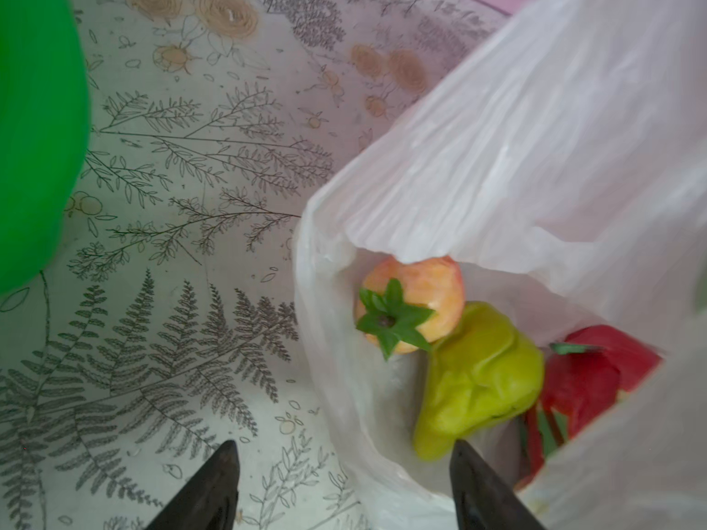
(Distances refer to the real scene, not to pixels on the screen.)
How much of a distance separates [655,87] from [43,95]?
16.2 centimetres

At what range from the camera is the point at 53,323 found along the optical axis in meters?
0.133

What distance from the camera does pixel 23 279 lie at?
4.90 inches

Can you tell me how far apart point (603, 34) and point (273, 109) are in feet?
0.576

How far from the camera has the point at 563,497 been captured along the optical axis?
0.132 metres

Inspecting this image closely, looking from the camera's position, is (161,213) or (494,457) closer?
(161,213)

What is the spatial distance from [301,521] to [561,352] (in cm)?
18.2

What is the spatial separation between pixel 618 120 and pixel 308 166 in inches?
6.22

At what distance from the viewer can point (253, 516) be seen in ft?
0.473

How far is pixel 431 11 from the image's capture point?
31.2 cm

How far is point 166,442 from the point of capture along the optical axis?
0.138 metres

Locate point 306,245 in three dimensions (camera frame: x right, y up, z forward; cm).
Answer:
(-1.6, 0.6, 10.4)

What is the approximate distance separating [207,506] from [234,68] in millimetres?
224

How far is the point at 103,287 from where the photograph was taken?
0.144 m

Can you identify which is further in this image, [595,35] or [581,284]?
[581,284]

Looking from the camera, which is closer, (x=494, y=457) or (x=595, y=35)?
(x=595, y=35)

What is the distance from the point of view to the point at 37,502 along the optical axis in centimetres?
11.6

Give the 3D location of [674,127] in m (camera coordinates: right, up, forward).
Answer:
(0.096, 0.038, 0.097)

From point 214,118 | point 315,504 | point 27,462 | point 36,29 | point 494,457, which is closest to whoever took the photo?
point 36,29

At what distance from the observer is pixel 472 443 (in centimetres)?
20.8

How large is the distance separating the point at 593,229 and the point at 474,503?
0.096 meters

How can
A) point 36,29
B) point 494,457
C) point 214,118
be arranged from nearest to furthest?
1. point 36,29
2. point 214,118
3. point 494,457

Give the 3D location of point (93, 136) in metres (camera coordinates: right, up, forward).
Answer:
(-0.135, 0.062, 0.159)
